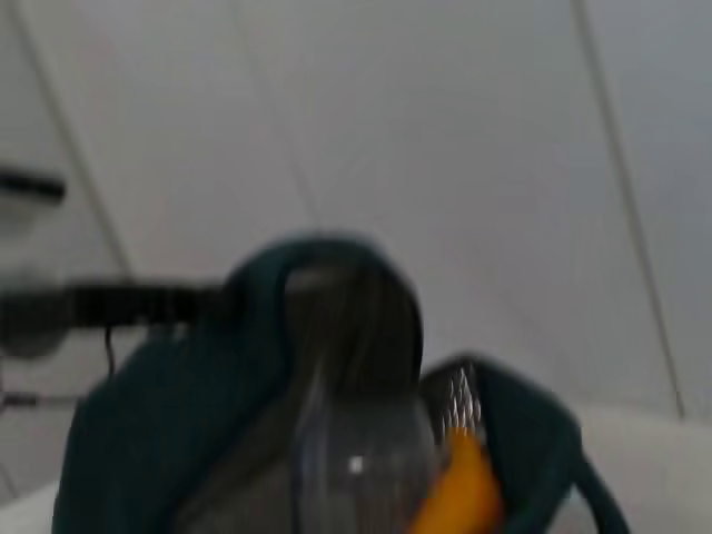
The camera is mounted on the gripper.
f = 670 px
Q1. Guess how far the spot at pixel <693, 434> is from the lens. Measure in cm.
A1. Roughly 45.1 cm

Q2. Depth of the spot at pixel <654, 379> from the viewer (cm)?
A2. Roughly 46.1 cm

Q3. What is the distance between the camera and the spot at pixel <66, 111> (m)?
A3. Roughly 1.235 m

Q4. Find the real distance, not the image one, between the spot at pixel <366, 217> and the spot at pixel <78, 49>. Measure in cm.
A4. Roughly 66.9 cm

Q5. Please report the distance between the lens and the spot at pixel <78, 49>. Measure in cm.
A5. Roughly 104.5 cm

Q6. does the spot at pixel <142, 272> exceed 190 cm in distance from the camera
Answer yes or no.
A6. No

